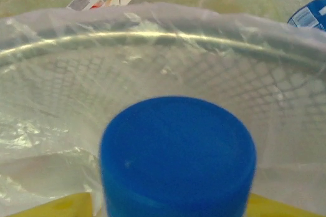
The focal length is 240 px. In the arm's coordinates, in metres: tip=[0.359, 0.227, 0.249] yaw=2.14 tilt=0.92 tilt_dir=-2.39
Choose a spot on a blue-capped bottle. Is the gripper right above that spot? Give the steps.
Blue-capped bottle: pixel (178, 172)
Spot straight below the gripper: (155, 202)
Gap right in the picture ≈ 0.015 m
Gap up in the picture ≈ 0.002 m
Picture right, in the arm's axes = (cos(yaw), sin(yaw)) = (cos(2.14), sin(2.14)) = (-0.539, 0.842)
Picture up, in the arm's axes = (-sin(yaw), cos(yaw)) = (-0.842, -0.539)
Move = gap right × picture right + gap up × picture up = 0.015 × (-0.539, 0.842) + 0.002 × (-0.842, -0.539) = (-0.010, 0.012) m
New position = tip + move = (0.359, 0.227) + (-0.010, 0.012) = (0.349, 0.239) m
Length of the move = √((-0.010)² + 0.012²) = 0.016 m
Lined up (within 0.02 m)? 0.016 < 0.02, so yes
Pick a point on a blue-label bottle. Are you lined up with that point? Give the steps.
Blue-label bottle: pixel (324, 13)
Spot straight below the gripper: (155, 202)
Gap right in the picture ≈ 0.180 m
Gap up in the picture ≈ 0.224 m
Picture right, in the arm's axes = (cos(yaw), sin(yaw)) = (cos(2.14), sin(2.14)) = (-0.539, 0.842)
Picture up, in the arm's axes = (-sin(yaw), cos(yaw)) = (-0.842, -0.539)
Move = gap right × picture right + gap up × picture up = 0.180 × (-0.539, 0.842) + 0.224 × (-0.842, -0.539) = (-0.286, 0.031) m
New position = tip + move = (0.359, 0.227) + (-0.286, 0.031) = (0.073, 0.258) m
Length of the move = √((-0.286)² + 0.031²) = 0.288 m
Lined up (within 0.02 m)? 0.288 ≥ 0.02, so no
